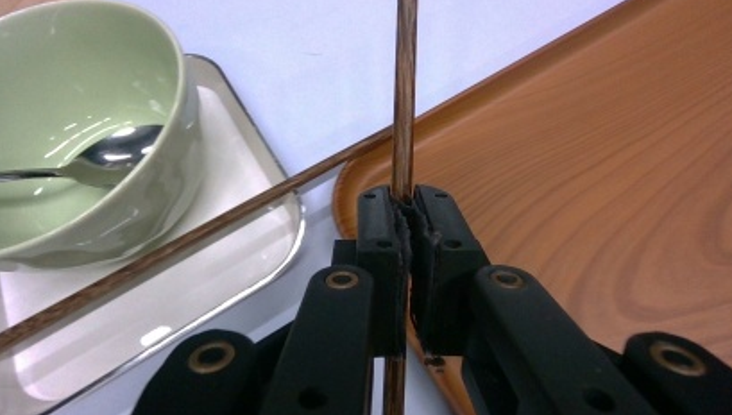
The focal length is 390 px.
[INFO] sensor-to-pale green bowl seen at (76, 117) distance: 19.6 cm
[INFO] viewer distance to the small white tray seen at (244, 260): 18.0 cm
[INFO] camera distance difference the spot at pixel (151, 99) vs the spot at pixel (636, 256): 3.5 cm
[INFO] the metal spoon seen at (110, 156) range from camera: 17.8 cm
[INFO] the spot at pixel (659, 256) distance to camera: 16.3 cm
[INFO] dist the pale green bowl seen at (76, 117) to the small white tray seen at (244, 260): 11.7 cm
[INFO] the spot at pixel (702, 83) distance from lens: 20.0 cm
